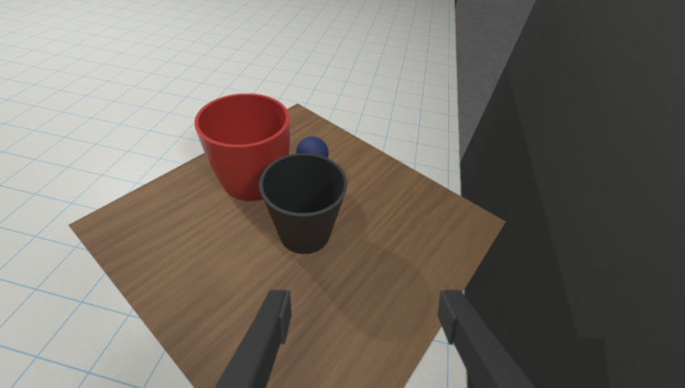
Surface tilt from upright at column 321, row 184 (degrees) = 9
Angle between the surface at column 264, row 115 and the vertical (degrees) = 3
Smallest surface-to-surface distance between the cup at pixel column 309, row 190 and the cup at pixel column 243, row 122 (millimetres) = 18
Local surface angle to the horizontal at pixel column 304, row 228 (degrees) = 81
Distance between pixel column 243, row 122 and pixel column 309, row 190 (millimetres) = 130
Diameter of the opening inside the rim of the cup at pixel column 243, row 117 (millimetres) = 92
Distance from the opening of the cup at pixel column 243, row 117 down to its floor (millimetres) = 87
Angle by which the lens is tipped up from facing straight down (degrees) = 42
